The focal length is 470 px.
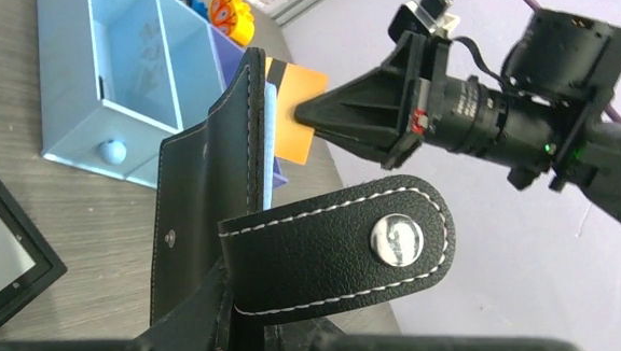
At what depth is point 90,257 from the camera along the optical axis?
12.27 inches

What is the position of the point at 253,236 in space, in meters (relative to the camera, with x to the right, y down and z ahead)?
(-0.010, 0.011, 0.082)

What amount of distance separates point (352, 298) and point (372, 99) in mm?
315

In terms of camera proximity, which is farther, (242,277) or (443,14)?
(443,14)

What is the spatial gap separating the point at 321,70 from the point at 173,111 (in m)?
0.604

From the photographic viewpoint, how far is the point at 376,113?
0.379 meters

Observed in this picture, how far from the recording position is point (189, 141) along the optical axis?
17.2 centimetres

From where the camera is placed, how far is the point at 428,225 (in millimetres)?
81

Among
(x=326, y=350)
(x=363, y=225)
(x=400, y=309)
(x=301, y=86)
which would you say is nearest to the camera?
(x=326, y=350)

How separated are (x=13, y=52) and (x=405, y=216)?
0.359 metres

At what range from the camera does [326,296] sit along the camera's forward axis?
8.1cm

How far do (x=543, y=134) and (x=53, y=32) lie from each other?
388 millimetres

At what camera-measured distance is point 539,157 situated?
1.285ft

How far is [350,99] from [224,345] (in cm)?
31.7

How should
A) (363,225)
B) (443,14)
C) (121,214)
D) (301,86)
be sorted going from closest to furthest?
(363,225) → (121,214) → (301,86) → (443,14)

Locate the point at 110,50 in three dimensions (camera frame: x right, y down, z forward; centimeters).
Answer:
(-18.6, -11.7, 42.1)

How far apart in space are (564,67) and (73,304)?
0.384 metres

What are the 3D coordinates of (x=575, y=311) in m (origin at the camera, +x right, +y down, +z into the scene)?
(0.395, 0.206, 0.732)

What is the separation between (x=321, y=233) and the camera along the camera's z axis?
81mm

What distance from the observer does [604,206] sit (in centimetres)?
37.9

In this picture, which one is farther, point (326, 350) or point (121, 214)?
point (121, 214)

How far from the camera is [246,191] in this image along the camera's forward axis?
11.5 cm

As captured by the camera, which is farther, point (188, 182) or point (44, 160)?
point (44, 160)
